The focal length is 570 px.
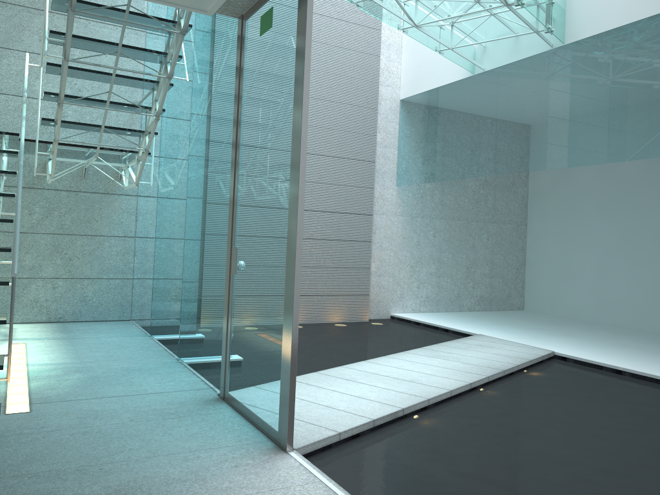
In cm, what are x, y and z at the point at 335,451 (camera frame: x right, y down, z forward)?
(2, 98, 249)

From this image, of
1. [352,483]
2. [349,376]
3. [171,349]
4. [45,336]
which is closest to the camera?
[352,483]

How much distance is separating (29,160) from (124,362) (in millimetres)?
2425

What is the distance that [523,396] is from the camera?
3.58m

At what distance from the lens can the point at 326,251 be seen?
6370mm

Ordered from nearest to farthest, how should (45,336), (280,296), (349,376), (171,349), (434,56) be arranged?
(280,296) < (349,376) < (171,349) < (45,336) < (434,56)

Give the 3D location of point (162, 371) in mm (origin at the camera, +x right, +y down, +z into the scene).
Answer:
(-1040, 895, 3553)

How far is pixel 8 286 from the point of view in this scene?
16.5 ft

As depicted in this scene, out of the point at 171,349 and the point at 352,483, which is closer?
the point at 352,483

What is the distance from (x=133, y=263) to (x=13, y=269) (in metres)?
3.39

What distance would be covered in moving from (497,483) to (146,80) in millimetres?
3387

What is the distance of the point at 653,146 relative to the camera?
13.8 feet

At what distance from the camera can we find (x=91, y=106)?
3.88m

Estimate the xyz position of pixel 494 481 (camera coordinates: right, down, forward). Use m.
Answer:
(0.65, 1.00, 2.25)

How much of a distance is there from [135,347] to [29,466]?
7.40ft

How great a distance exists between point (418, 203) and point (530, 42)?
250 cm

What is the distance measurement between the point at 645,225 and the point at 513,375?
11.7 ft

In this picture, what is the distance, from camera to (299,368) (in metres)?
4.05

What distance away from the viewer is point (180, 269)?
3943 mm

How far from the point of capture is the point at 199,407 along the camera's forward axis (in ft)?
9.32

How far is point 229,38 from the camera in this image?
326 cm

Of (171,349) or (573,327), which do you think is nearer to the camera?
(171,349)

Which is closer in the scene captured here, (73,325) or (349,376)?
(349,376)
